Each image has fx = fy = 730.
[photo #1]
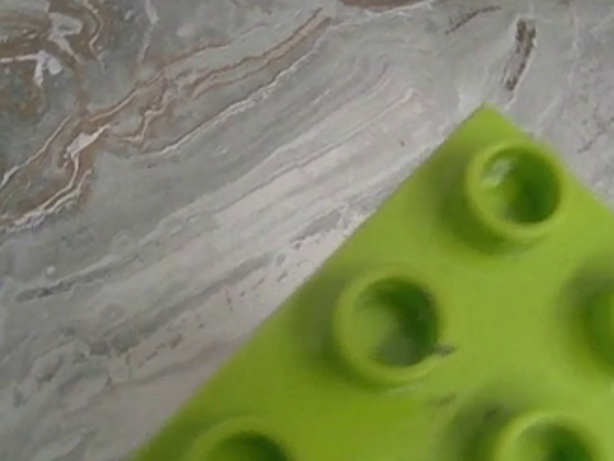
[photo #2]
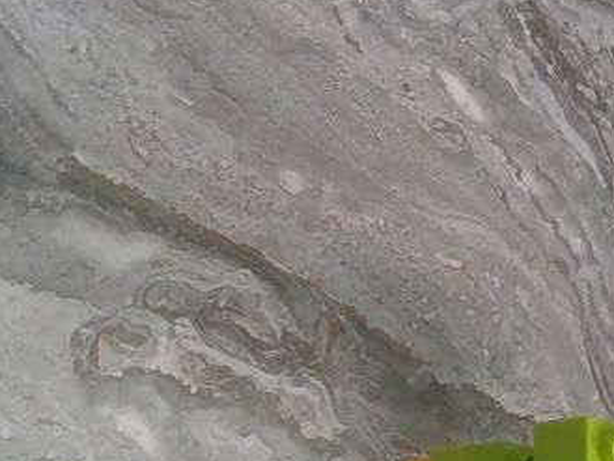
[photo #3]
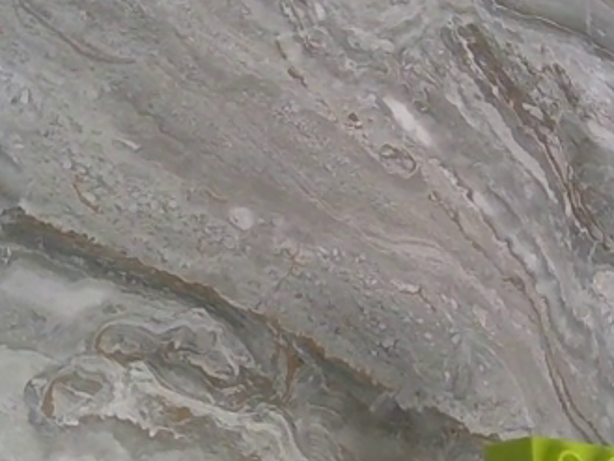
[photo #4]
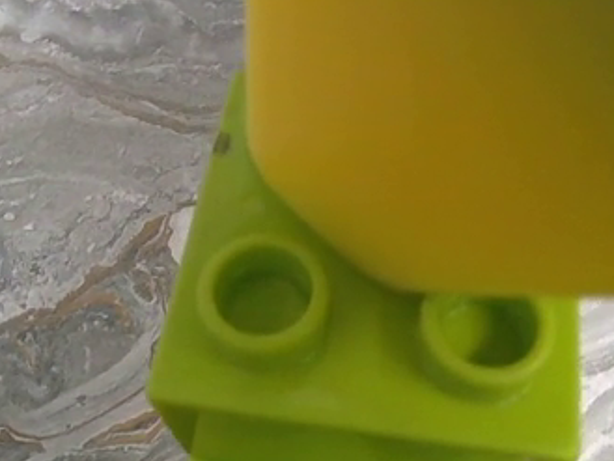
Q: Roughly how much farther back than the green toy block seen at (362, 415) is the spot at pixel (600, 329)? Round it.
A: ~0.12m
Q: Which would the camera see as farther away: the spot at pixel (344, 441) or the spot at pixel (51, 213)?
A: the spot at pixel (51, 213)
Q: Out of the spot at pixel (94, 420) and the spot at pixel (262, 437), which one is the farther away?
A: the spot at pixel (94, 420)
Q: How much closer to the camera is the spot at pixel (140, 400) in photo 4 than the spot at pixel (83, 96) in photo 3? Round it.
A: 0.11m
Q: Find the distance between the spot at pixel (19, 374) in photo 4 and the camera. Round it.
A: ~0.18m
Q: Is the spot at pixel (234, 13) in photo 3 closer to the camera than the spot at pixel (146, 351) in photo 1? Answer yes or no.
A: no
